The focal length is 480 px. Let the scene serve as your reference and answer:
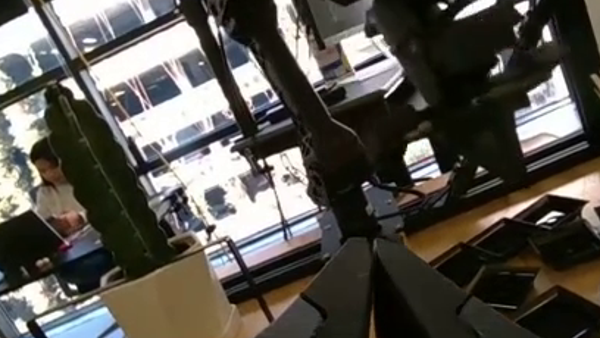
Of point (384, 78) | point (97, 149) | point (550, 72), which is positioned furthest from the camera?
point (384, 78)

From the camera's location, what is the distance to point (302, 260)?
2.286 feet

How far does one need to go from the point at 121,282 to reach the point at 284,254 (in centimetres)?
26.1

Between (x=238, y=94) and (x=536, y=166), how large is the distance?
2.660 ft

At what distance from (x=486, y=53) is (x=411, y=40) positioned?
2.62 inches

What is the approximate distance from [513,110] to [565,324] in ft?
0.586

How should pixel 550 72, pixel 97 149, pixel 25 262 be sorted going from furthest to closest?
pixel 25 262 > pixel 97 149 > pixel 550 72

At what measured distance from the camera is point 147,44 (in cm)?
315.3

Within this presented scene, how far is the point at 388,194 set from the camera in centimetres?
71.2

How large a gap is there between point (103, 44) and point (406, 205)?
2936 millimetres

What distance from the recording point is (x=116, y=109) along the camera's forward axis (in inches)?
129.67

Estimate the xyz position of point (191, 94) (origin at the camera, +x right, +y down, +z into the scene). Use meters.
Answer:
(-0.713, -0.493, 3.217)

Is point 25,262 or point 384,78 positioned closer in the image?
point 384,78

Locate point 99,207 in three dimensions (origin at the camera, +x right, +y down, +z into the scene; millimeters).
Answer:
(-228, 45, 555)

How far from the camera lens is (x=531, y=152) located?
27.06 inches

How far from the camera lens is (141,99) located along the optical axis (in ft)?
10.710

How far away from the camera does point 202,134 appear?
3277 mm

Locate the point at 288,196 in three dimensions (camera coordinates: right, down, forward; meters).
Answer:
(-0.068, 0.181, 3.155)

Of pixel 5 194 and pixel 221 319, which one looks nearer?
pixel 221 319

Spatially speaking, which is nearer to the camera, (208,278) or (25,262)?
(208,278)

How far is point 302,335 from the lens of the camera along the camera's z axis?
6.0 cm

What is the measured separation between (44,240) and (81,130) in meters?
1.864

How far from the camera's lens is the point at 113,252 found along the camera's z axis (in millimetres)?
571
